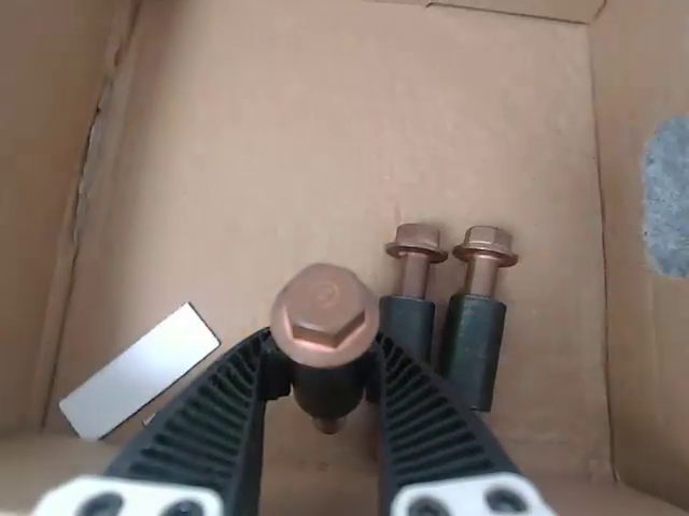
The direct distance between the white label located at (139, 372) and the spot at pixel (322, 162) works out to 3.8 inches.
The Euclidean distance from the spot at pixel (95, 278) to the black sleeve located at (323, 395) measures 3.8 inches.
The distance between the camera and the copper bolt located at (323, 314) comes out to 3.8 inches.
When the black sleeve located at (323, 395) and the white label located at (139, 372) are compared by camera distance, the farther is the white label.
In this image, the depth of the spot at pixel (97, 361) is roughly 6.2 inches.
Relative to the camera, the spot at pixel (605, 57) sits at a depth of 7.1 inches.
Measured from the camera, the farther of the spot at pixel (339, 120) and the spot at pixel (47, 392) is the spot at pixel (339, 120).
